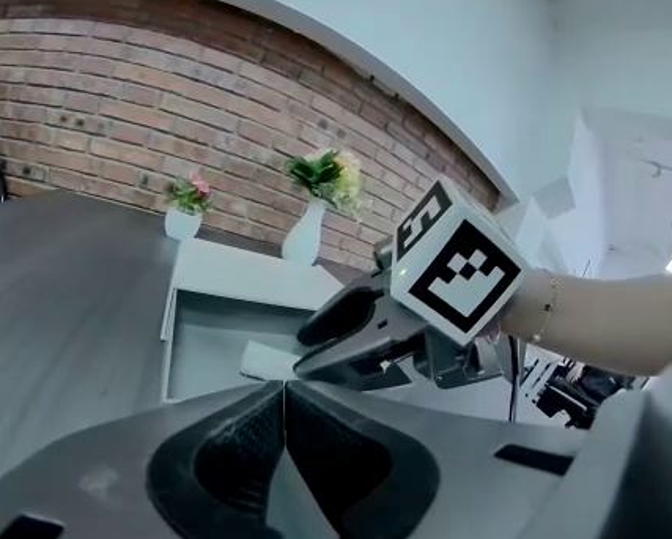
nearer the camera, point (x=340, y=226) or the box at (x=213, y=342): the box at (x=213, y=342)
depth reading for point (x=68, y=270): 192 mm
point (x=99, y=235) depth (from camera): 309 mm
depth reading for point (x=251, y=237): 747 mm
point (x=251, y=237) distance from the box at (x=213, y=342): 572 mm
